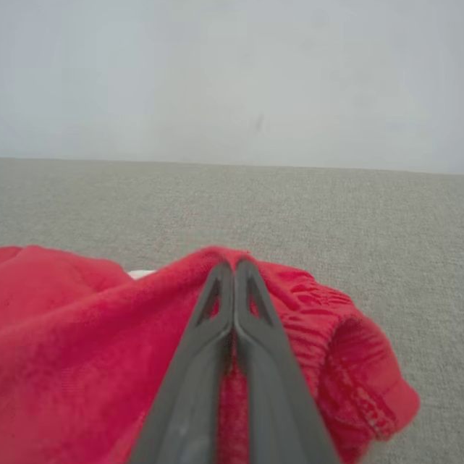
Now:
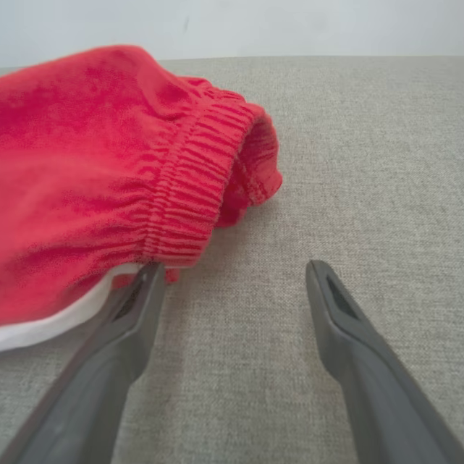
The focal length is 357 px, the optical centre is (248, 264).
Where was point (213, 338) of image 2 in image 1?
out of view
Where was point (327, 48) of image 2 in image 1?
[401, 149]
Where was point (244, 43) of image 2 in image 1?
[315, 140]
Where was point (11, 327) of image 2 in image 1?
out of view
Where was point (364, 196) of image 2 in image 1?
out of view
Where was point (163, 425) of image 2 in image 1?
out of view
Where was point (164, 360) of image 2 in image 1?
out of view
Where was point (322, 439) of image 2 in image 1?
out of view
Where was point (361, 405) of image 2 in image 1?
on the gripper
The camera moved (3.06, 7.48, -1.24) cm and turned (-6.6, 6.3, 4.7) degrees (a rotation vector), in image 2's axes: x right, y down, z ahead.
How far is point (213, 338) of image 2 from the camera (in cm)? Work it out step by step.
Match in image 1: out of view, so can't triangulate
Depth by eye ≈ 12.1 cm
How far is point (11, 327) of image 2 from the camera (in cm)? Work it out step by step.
Match in image 1: out of view, so can't triangulate
Depth by eye ≈ 11.0 cm
